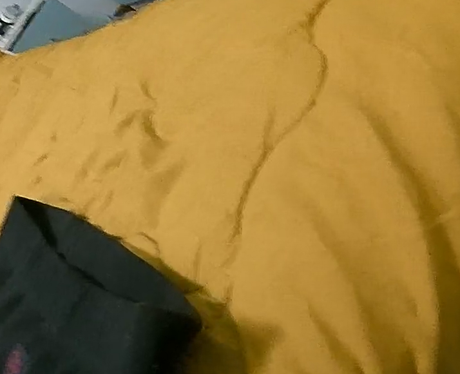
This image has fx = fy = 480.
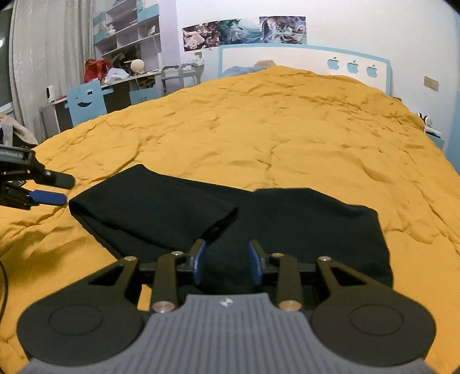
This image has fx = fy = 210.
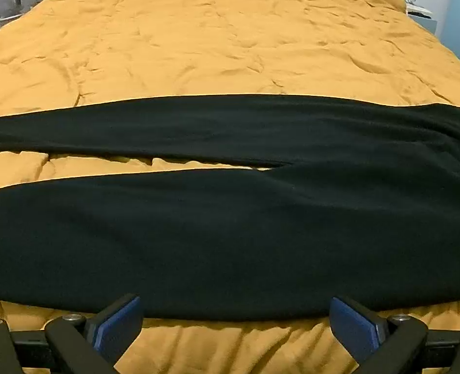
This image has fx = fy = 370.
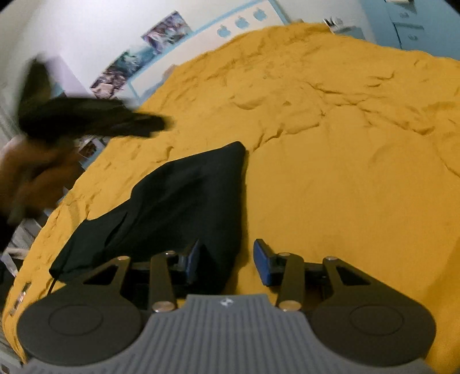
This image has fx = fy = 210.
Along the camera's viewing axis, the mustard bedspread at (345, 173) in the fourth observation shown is 16.1cm out.
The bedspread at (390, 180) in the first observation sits 14.2cm from the camera.
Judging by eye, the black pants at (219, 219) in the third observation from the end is 26.9cm from the camera.
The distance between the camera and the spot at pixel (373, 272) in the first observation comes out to 13.0cm.
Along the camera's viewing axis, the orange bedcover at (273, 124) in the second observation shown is 69.5cm out.
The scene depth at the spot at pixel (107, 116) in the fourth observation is 16.7cm.
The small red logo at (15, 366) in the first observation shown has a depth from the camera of 23.7cm.
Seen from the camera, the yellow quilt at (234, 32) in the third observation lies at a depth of 85.2cm.
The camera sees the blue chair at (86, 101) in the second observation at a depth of 148.9cm.
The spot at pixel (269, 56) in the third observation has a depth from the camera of 71.5cm.
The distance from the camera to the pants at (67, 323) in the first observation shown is 23.2cm.
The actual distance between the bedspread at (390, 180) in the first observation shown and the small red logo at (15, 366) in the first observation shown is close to 22.0cm.
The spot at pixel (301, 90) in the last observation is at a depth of 33.8cm.
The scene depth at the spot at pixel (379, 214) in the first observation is 13.9cm.
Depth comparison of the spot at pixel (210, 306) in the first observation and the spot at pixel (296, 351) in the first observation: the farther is the spot at pixel (210, 306) in the first observation.
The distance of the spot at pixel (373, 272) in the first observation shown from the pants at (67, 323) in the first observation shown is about 16.8cm.
